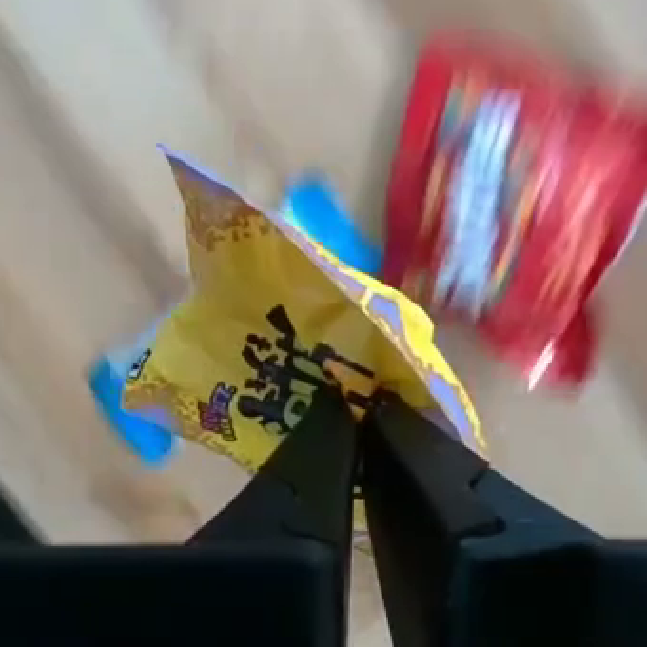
Along the camera's viewing axis, the red candy at pixel 522,195 is 16.4 centimetres out.
In reality, the red candy at pixel 522,195 is 6.6 centimetres wide.
The camera depth at the yellow candy at pixel 265,356 is 10.6 centimetres.
